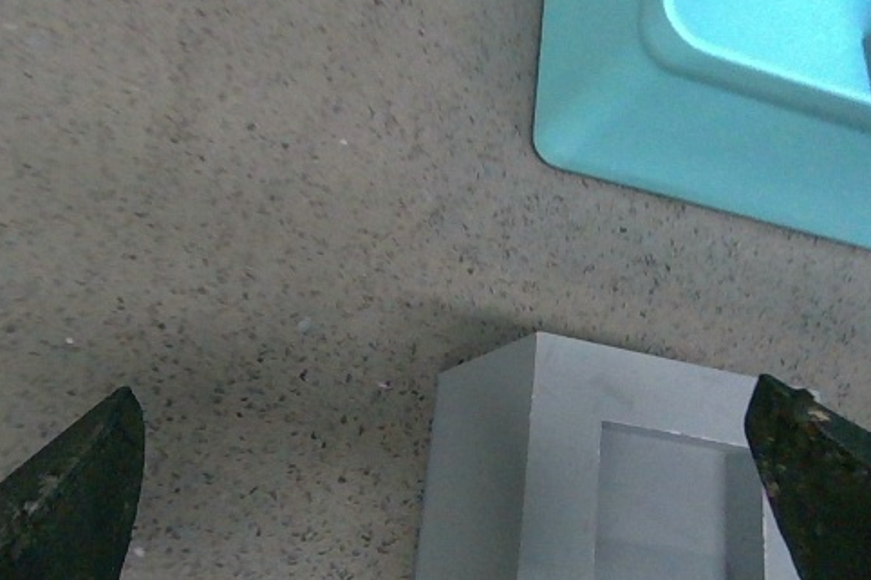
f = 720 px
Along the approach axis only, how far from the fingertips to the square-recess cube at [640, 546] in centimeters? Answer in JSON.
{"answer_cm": 5.4}
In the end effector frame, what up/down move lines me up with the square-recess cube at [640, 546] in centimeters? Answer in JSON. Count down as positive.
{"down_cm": 9.5}
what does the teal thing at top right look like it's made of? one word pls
Plastic
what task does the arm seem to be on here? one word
Grasping
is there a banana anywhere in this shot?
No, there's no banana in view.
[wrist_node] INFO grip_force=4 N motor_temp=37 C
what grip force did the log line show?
4 N
